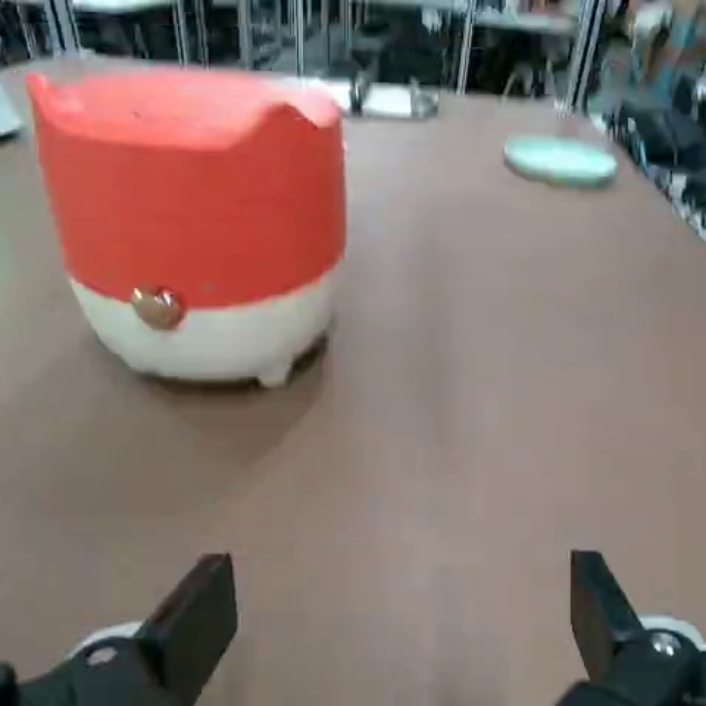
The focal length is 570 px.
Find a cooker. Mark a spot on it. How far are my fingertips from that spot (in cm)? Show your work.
Where the fingertips would meet: pixel (407, 555), depth ≈ 15.6 cm
Cooker: pixel (189, 222), depth ≈ 30.2 cm
Ahead = object depth - fingertip depth = 30.2 - 15.6 = 14.6 cm
Right of the fingertips ≈ -12.4 cm
Down from the fingertips ≈ -12.5 cm
Distance = √(ahead² + right² + down²) = √(14.6² + (-12.4)² + (-12.5)²) = 22.9 cm
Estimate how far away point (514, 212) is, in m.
0.713
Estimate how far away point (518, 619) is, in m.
0.280
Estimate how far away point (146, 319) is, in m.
0.332
